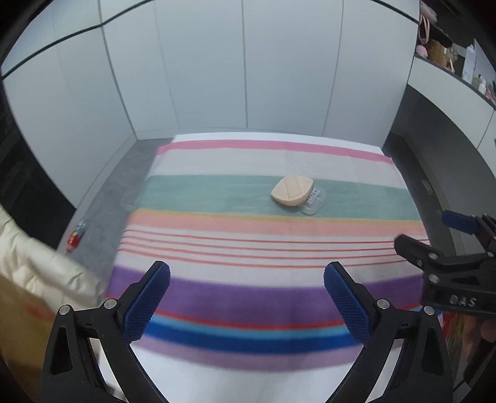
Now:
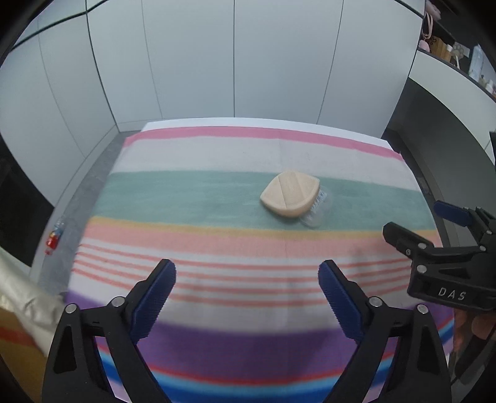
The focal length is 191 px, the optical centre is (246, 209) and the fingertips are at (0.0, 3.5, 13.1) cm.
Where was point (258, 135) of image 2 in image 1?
[269, 147]
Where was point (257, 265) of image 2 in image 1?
[268, 240]
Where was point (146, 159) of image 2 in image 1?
[181, 165]
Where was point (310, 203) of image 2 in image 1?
[306, 196]
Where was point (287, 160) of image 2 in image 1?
[292, 166]
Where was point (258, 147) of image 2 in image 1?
[269, 157]
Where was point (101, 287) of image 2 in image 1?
[148, 260]
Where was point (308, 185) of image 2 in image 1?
[305, 184]
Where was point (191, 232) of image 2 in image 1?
[220, 218]
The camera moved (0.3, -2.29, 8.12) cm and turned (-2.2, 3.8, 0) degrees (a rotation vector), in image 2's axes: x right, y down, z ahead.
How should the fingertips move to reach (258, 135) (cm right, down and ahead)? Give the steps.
Match in image 1: (269, 147)
Lens distortion: small
Corrected for the turn = (269, 147) rotated by (2.2, -3.8, 0) degrees = (256, 139)
Shift in y = 139 - 135 = 4 px, too small to triangulate
Depth: about 30.3 cm
Right of the camera: about 1.9 cm
Down from the camera: about -12.4 cm
From the fingertips = (right, down, depth) - fingertips = (1.9, -12.4, 30.3) - (0.0, 3.5, 13.1) = (1.9, -15.9, 17.2) cm
Is that point where the fingertips would close? no
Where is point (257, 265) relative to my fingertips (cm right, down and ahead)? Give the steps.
Match in image 1: (268, 240)
Lens distortion: small
Corrected for the turn = (268, 240) rotated by (2.2, -3.8, 0) degrees = (255, 232)
Shift in y = 232 - 265 = -33 px
Pixels from centre = 232 - 209 = 23 px
Depth = (focal length * move down - pixels from centre * move ahead) / shift = (191 * (-2.29) - 23 * 8.12) / (-33) = (-437.39 - 186.76) / (-33) = -624.15 / (-33) = 18.9 cm
Right of the camera: about 1.0 cm
Down from the camera: about 5.8 cm
From the fingertips = (right, down, depth) - fingertips = (1.0, 5.8, 18.9) - (0.0, 3.5, 13.1) = (1.0, 2.3, 5.8) cm
Is that point where the fingertips would close? no
